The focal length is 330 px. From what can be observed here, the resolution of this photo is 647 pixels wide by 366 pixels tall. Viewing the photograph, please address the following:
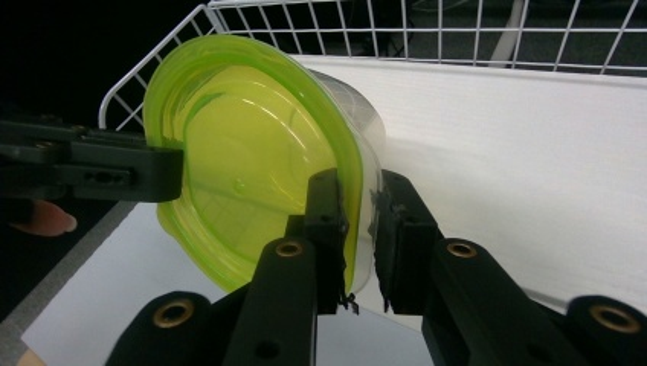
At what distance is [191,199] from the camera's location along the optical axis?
0.473ft

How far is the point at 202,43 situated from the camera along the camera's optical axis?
0.12 metres

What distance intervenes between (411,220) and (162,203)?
0.355 feet

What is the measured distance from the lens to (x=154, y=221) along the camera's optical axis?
0.51 metres

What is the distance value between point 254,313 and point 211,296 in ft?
1.30

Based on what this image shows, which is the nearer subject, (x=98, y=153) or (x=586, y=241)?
(x=98, y=153)

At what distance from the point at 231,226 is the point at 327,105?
0.224ft

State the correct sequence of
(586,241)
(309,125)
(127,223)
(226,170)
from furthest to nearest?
(127,223) > (586,241) > (226,170) > (309,125)

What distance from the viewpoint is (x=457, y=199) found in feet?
1.17

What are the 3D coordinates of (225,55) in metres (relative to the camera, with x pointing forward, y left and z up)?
(0.112, 0.033, 0.043)

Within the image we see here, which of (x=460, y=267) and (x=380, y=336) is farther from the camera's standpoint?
(x=380, y=336)

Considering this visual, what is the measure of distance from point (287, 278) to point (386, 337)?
0.31m

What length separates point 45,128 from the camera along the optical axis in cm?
14.3

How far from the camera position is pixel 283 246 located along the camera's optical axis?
0.07 m

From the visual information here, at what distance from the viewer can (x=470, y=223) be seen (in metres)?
0.35

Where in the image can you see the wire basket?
(397,35)

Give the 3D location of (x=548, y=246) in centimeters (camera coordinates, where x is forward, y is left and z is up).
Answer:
(32.4, -22.2, -6.3)

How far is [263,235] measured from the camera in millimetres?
134
